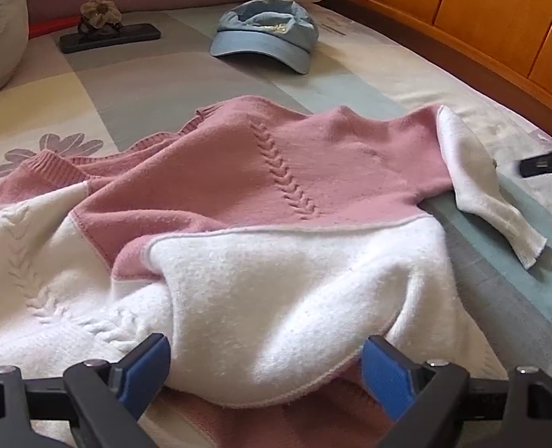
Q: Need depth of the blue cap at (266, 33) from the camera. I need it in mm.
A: 588 millimetres or so.
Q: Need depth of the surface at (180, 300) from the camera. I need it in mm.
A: 183 millimetres or so.
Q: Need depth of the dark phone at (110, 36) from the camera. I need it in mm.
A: 562 millimetres or so.
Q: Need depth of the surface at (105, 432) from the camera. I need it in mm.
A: 66 millimetres or so.
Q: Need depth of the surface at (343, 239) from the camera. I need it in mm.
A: 236 millimetres or so.
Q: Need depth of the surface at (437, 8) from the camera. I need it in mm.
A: 801 millimetres or so.
